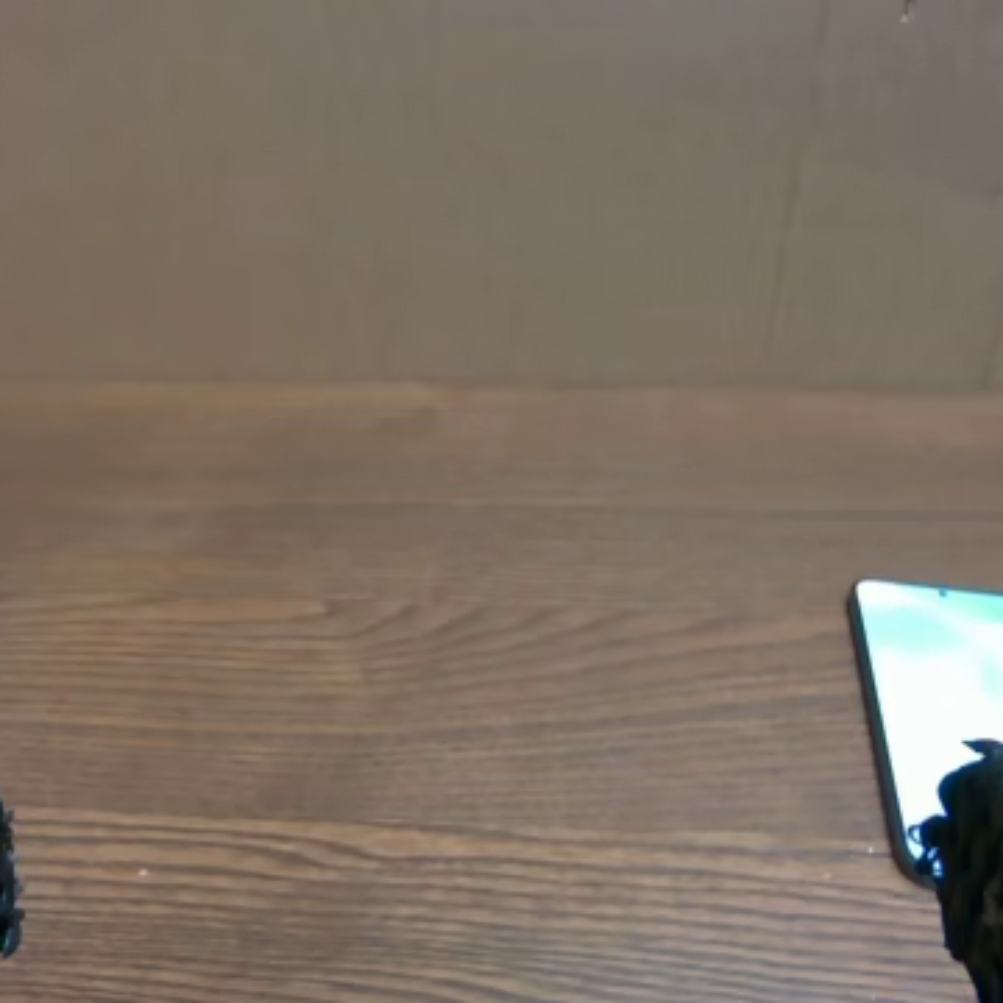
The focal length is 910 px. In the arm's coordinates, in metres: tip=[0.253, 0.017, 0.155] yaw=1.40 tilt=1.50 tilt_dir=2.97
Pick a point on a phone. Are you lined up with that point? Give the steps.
Phone: at (959, 653)
Going straight down, the gripper lands: below the picture
Offset right in the picture ≈ 0.204 m
Offset up in the picture ≈ 0.215 m
Picture right, in the arm's axes = (cos(yaw), sin(yaw)) = (cos(1.40), sin(1.40)) = (0.170, 0.985)
Picture up, in the arm's axes = (-sin(yaw), cos(yaw)) = (-0.985, 0.170)
Move = offset right × picture right + offset up × picture up = 0.204 × (0.170, 0.985) + 0.215 × (-0.985, 0.170) = (-0.177, 0.237) m
Target = tip + move = (0.253, 0.017) + (-0.177, 0.237) = (0.076, 0.254) m
Length of the move = √((-0.177)² + 0.237²) = 0.296 m
Lined up (within 0.02 m)? 0.296 ≥ 0.02, so no
